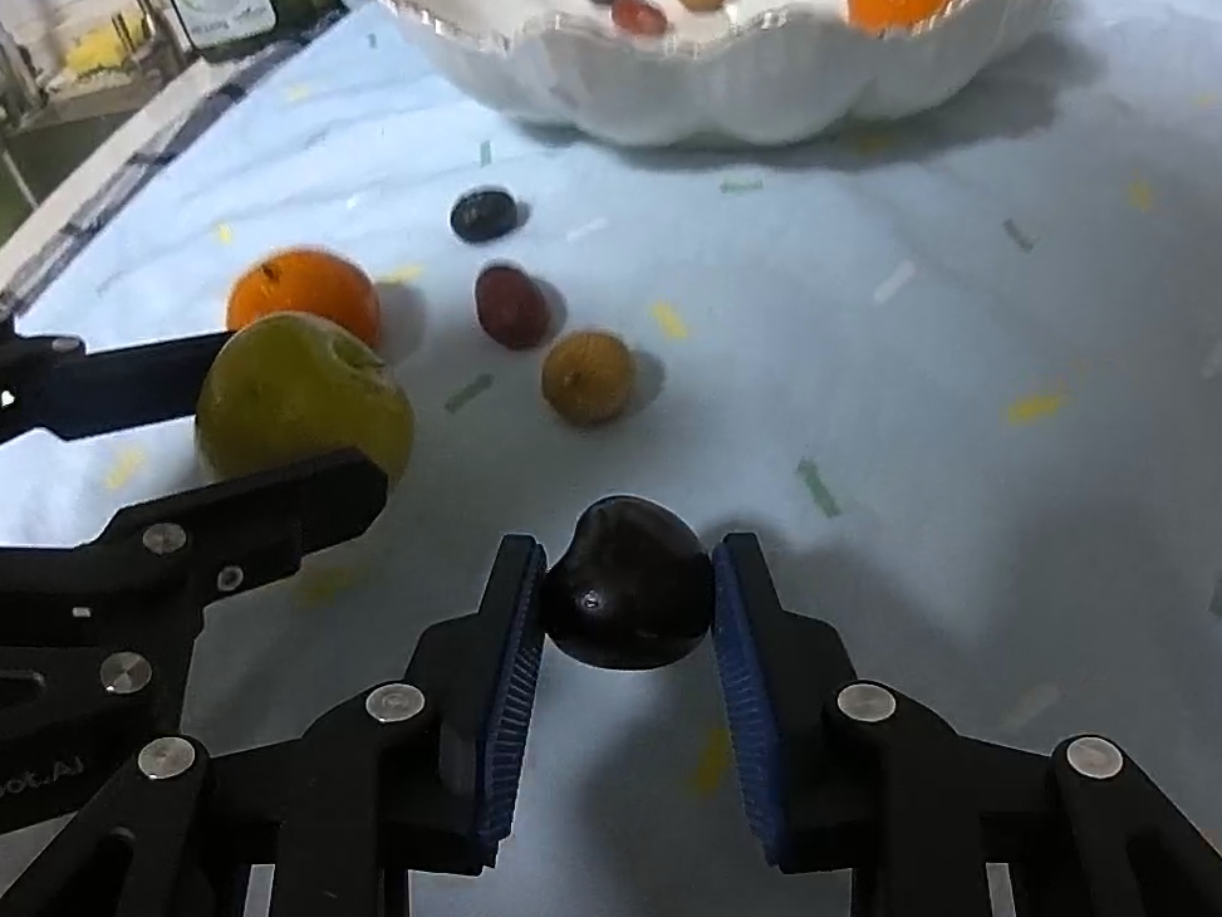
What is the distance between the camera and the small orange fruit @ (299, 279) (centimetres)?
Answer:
roughly 19.8 centimetres
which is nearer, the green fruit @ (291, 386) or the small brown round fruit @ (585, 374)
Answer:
the green fruit
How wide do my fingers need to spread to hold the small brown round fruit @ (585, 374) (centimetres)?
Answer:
roughly 2.2 centimetres
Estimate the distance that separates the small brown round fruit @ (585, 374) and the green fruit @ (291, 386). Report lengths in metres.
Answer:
roughly 0.069 metres
